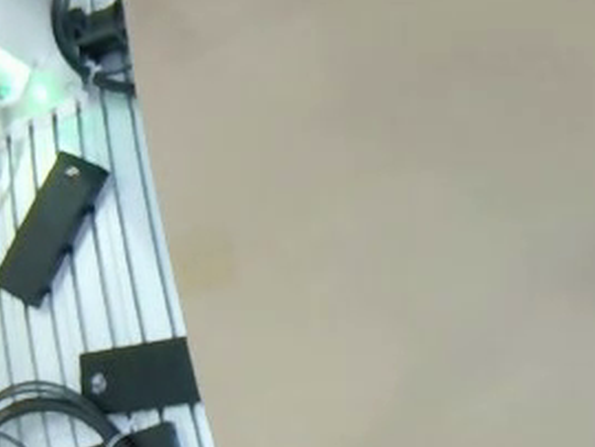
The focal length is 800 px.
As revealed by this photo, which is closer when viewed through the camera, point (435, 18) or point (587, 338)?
point (587, 338)

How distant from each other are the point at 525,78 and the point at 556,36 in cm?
4.2

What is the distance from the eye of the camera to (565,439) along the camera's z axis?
0.446 metres

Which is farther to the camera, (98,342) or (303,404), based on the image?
(98,342)

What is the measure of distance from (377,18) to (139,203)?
30.7cm

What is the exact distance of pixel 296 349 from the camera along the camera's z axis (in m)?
0.514

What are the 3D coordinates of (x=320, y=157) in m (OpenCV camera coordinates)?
(0.015, -0.046, 0.556)

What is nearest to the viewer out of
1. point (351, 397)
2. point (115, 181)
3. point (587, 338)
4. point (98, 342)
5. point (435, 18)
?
point (587, 338)

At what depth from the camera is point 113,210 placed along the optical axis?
0.770m

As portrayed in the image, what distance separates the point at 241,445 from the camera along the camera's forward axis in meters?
0.502

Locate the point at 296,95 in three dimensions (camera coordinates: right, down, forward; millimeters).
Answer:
(-2, -93, 579)

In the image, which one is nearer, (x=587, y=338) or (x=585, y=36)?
(x=587, y=338)

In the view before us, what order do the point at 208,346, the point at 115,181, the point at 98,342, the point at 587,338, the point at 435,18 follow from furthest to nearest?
the point at 115,181 → the point at 98,342 → the point at 435,18 → the point at 208,346 → the point at 587,338

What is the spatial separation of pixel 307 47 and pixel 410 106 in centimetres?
9.7

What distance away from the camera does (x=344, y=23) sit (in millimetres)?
590

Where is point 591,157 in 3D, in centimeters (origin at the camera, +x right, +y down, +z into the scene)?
(19.2, -4.6, 50.1)

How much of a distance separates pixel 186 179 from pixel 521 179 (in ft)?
0.782

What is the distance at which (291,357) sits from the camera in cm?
51.2

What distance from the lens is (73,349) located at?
0.729 m

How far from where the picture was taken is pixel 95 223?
0.772 metres

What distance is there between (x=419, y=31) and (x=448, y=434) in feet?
0.948

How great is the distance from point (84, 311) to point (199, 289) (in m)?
0.238

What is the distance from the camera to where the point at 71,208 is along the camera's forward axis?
2.501ft
